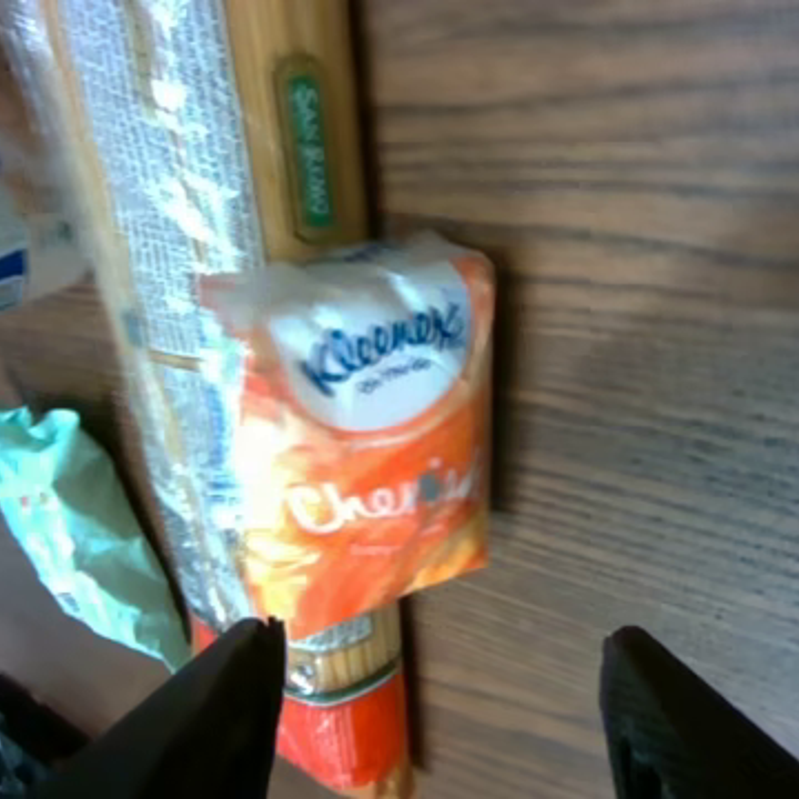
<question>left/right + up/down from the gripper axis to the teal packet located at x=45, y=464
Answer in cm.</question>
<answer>It's 13.8 cm to the left and 5.3 cm down in the gripper's frame.</answer>
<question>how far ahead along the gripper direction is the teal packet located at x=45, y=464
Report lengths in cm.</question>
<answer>Around 14.2 cm to go.</answer>
